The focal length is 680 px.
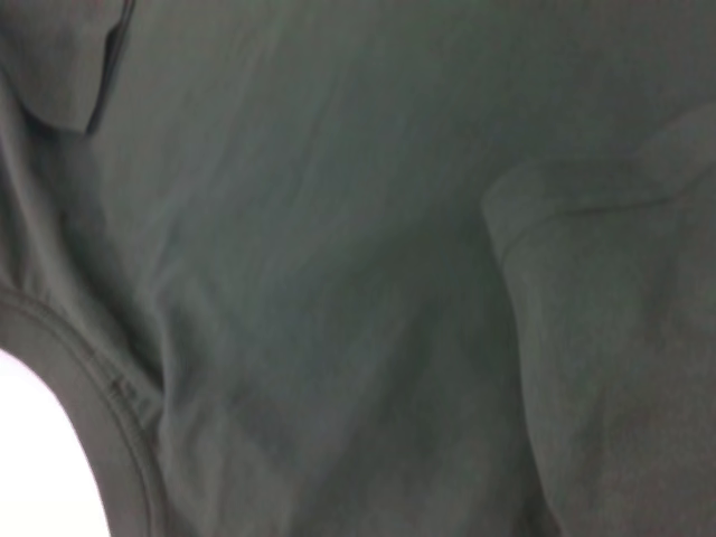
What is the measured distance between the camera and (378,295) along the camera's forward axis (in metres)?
0.245

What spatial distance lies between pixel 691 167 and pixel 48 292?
0.911 ft

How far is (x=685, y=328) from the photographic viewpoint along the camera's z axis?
0.198 metres

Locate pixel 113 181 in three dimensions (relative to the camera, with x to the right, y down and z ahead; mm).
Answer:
(-119, -42, 325)

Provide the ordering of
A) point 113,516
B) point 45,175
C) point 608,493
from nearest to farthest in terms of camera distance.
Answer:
point 608,493
point 113,516
point 45,175

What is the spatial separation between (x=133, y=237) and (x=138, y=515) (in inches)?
4.71

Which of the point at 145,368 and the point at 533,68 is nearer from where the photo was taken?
the point at 533,68

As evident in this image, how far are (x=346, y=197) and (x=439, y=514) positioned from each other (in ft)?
0.389

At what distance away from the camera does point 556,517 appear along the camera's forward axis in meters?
0.204

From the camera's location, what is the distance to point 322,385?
24.8 centimetres

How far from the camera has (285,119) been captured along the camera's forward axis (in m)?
0.284

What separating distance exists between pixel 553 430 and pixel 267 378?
10.9cm

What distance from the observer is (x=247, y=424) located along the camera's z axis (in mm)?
260

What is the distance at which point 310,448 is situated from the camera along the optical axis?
245 millimetres

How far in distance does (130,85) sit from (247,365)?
0.526 feet

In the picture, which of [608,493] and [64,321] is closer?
[608,493]

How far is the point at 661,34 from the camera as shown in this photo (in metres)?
0.217

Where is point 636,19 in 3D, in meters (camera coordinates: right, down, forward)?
(0.088, -0.082, 0.222)

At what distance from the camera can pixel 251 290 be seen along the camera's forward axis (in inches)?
10.74

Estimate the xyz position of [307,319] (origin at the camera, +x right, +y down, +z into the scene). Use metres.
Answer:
(-0.022, 0.019, 0.257)

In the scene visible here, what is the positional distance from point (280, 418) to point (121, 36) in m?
0.216

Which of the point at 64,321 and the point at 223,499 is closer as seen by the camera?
the point at 223,499

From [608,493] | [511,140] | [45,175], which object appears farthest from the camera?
[45,175]
